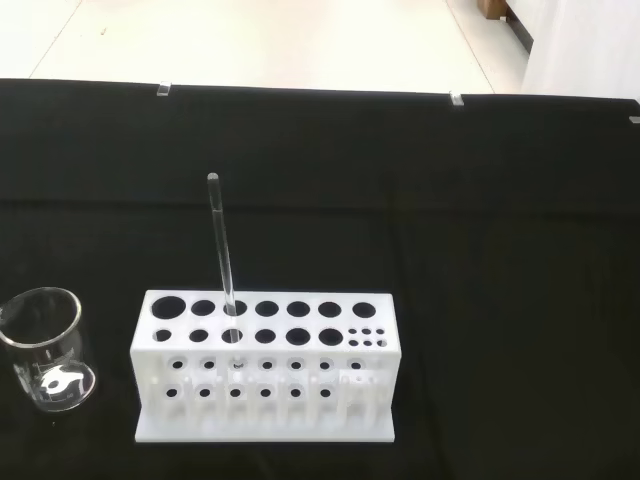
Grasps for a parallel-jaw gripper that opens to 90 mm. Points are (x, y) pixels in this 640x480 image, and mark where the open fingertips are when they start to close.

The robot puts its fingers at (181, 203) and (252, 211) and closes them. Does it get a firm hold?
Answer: Yes

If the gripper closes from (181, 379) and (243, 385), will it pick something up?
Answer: No

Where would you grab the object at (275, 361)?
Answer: [[187, 195], [253, 208]]

